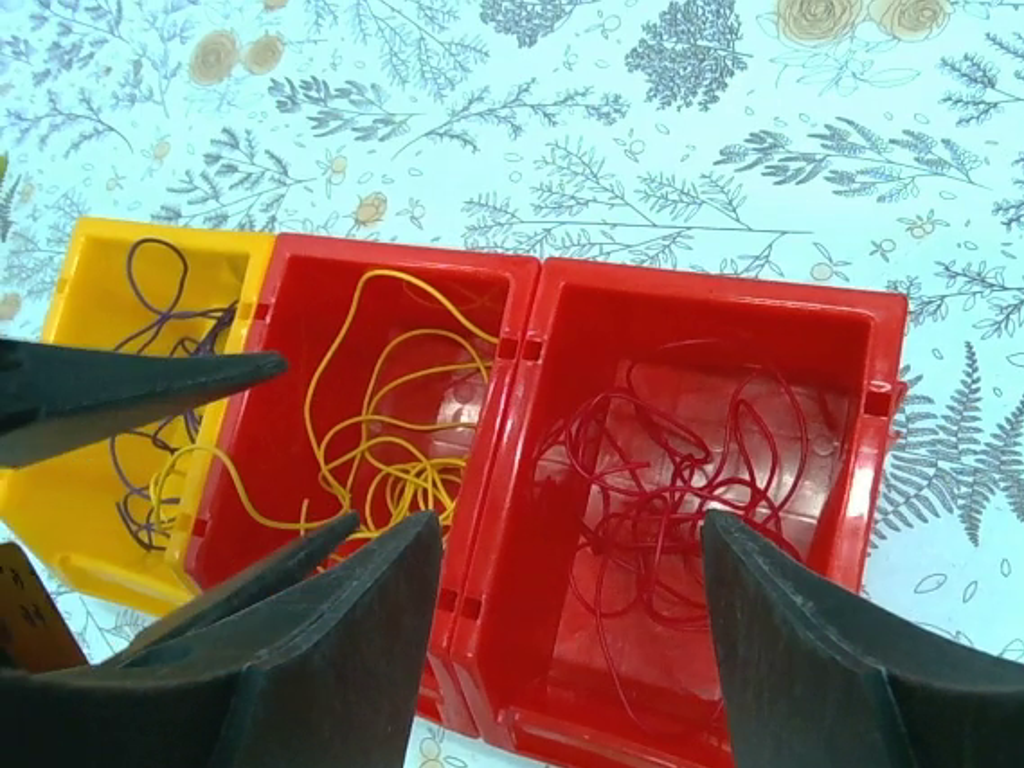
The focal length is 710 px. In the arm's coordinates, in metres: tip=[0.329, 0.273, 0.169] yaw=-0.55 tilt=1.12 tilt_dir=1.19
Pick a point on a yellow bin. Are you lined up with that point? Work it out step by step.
Yellow bin: at (58, 502)
Spot straight below the gripper: (693, 561)
Offset right in the picture ≈ -0.293 m
Offset up in the picture ≈ 0.028 m
Picture right, in the arm's axes = (cos(yaw), sin(yaw)) = (cos(-0.55), sin(-0.55)) = (0.853, -0.523)
Picture up, in the arm's axes = (-sin(yaw), cos(yaw)) = (0.523, 0.853)
Move = offset right · picture right + offset up · picture up = -0.293 · (0.853, -0.523) + 0.028 · (0.523, 0.853) = (-0.235, 0.177) m
New position = tip + move = (0.329, 0.273) + (-0.235, 0.177) = (0.094, 0.450) m
Distance to move = √((-0.235)² + 0.177²) = 0.294 m
Lined up (within 0.02 m)? 0.294 ≥ 0.02, so no
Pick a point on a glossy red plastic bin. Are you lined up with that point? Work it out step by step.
Glossy red plastic bin: at (542, 695)
Spot straight below the gripper: (693, 561)
Offset right in the picture ≈ -0.056 m
Offset up in the picture ≈ -0.052 m
Picture right, in the arm's axes = (cos(yaw), sin(yaw)) = (cos(-0.55), sin(-0.55)) = (0.853, -0.523)
Picture up, in the arm's axes = (-sin(yaw), cos(yaw)) = (0.523, 0.853)
Move = offset right · picture right + offset up · picture up = -0.056 · (0.853, -0.523) + (-0.052) · (0.523, 0.853) = (-0.075, -0.015) m
New position = tip + move = (0.329, 0.273) + (-0.075, -0.015) = (0.254, 0.258) m
Distance to move = √((-0.075)² + (-0.015)²) = 0.076 m
Lined up (within 0.02 m)? 0.076 ≥ 0.02, so no
